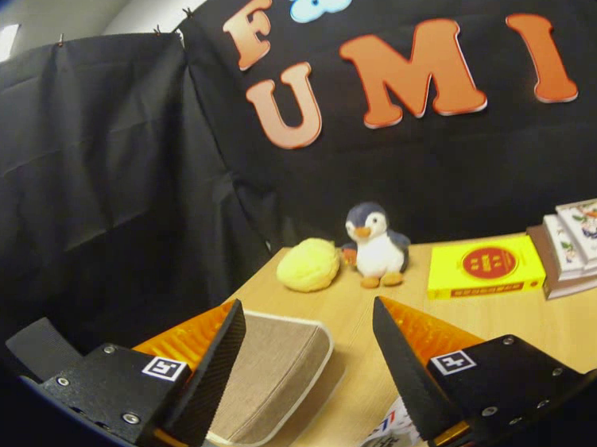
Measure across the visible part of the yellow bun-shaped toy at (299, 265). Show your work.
True size: about 16.1 cm
Endpoints: (277, 265), (339, 265)
Apparent size = 339 - 277 = 62 px
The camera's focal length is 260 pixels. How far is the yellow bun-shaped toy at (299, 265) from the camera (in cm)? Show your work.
Distance from the camera = focal length * true size / apparent size = 260 * 16.1 / 62 = 67.5 cm
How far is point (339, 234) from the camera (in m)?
1.018
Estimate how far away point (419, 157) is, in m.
0.711
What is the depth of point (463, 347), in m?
0.074
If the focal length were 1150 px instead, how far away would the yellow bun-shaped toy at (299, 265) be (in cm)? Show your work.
Distance from the camera = focal length * true size / apparent size = 1150 * 16.1 / 62 = 298.6 cm
